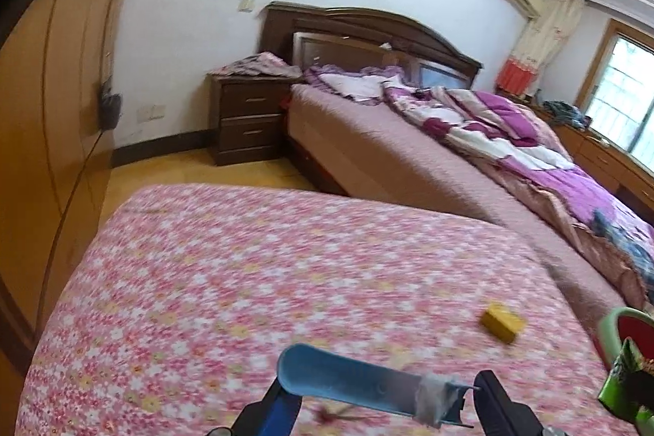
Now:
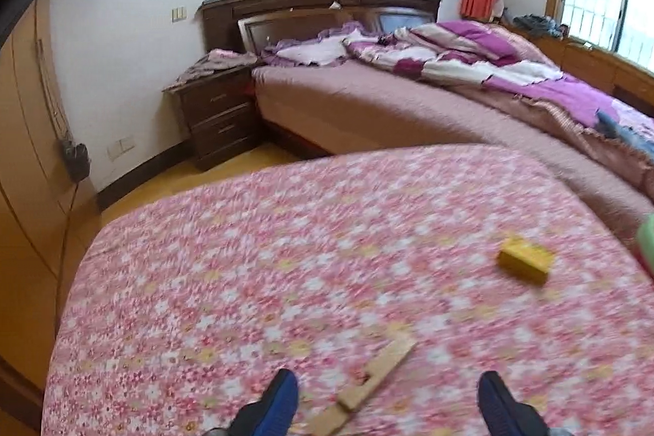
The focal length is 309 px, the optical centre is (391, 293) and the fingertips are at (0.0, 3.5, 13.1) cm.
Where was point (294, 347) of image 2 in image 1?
[316, 343]
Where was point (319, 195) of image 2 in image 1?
[350, 230]
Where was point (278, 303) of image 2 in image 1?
[308, 306]
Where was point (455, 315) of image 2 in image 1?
[442, 350]
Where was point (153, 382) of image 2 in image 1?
[182, 339]
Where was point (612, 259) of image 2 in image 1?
[571, 337]
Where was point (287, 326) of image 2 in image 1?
[313, 326]
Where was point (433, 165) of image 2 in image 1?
[443, 230]
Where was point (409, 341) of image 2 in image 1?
[405, 360]
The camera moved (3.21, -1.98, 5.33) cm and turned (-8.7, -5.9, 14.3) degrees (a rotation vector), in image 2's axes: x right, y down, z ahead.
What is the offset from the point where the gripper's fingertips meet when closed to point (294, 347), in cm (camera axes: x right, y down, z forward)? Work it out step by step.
Match in image 1: (316, 343)
Lens distortion: small
Corrected for the turn = (316, 343) rotated by (8.7, 5.9, -14.3) degrees = (358, 308)
Parallax in x = 358 - 294 = 64 px
Pixels from centre = 358 - 391 = -33 px
Depth = (focal length * move right - pixels from centre * move ahead) / parallax = (309 * 3.21 - (-33) * 5.33) / 64 = (991.89 - (-175.89)) / 64 = 1167.78 / 64 = 18.2 cm
Right of the camera ≈ -6.0 cm
Down from the camera ≈ 3.4 cm
Offset = (right, down, depth) - fingertips = (-6.0, 3.4, 18.2) - (0.0, 3.5, 13.1) = (-6.0, -0.1, 5.1) cm
Would closing now pinch that exact spot? no
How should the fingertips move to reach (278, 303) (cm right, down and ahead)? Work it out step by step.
Match in image 1: (308, 306)
Lens distortion: small
Corrected for the turn = (308, 306) rotated by (8.7, 5.9, -14.3) degrees = (341, 275)
Parallax in x = 341 - 278 = 63 px
Pixels from centre = 341 - 391 = -50 px
Depth = (focal length * move right - pixels from centre * move ahead) / parallax = (309 * 3.21 - (-50) * 5.33) / 63 = (991.89 - (-266.5)) / 63 = 1258.39 / 63 = 20.0 cm
Right of the camera ≈ -7.7 cm
Down from the camera ≈ 0.7 cm
Offset = (right, down, depth) - fingertips = (-7.7, 0.7, 20.0) - (0.0, 3.5, 13.1) = (-7.7, -2.8, 6.9) cm
Would closing now pinch that exact spot? no
